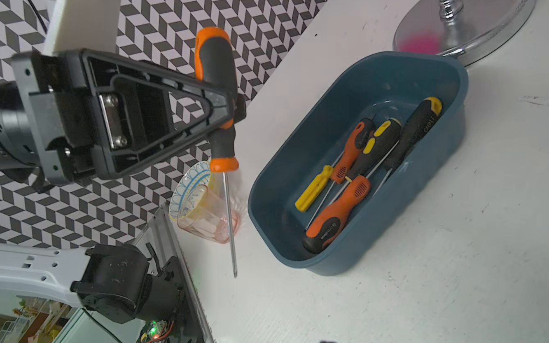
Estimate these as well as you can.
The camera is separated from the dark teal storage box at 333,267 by 27 cm.
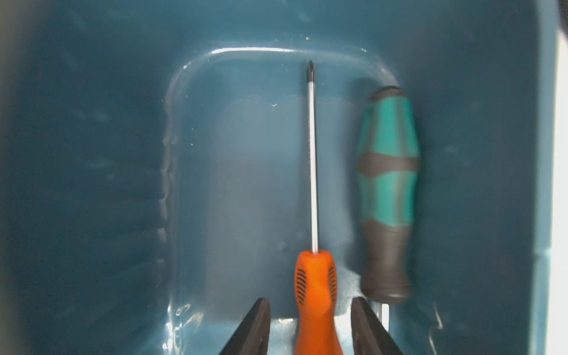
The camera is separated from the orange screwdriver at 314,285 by 10 cm.
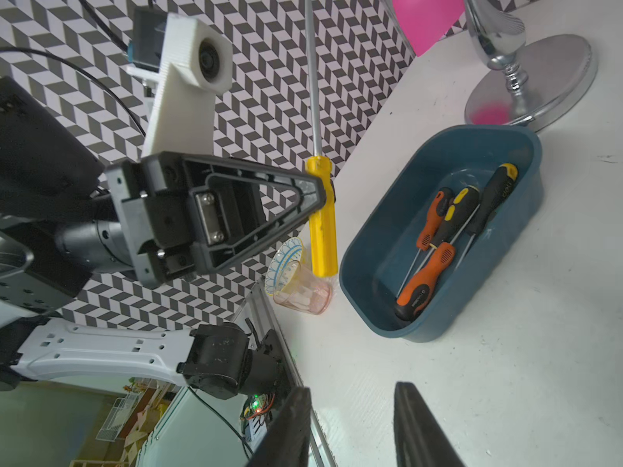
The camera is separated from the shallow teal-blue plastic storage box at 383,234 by 36 cm.
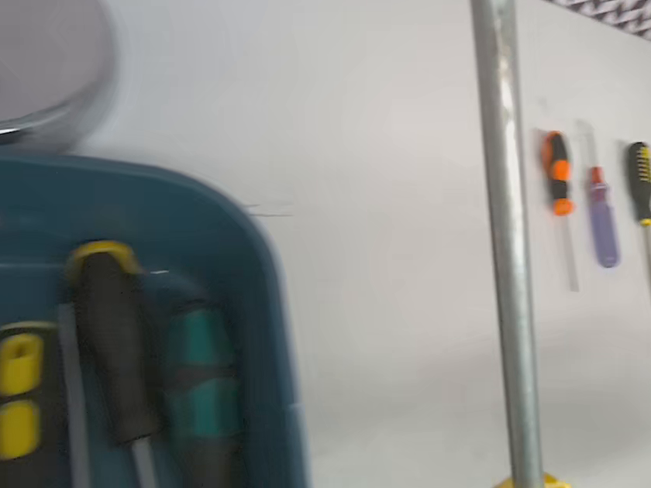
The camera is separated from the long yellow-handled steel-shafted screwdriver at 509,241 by 7 cm.
